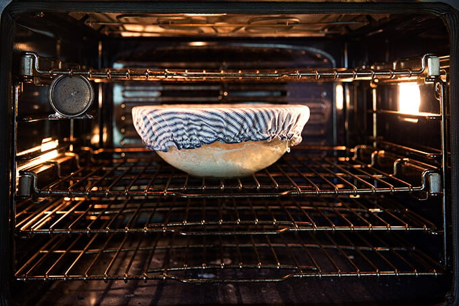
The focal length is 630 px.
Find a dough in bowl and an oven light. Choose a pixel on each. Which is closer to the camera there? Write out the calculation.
Dough in bowl: at (220, 135), depth ≈ 81.0 cm
Oven light: at (409, 98), depth ≈ 95.4 cm
Depths: 81.0 < 95.4
Closer to the camera: dough in bowl
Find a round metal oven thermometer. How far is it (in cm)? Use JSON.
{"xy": [71, 95], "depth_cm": 84.7}
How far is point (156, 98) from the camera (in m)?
1.100
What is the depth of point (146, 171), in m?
1.098
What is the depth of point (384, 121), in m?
1.052
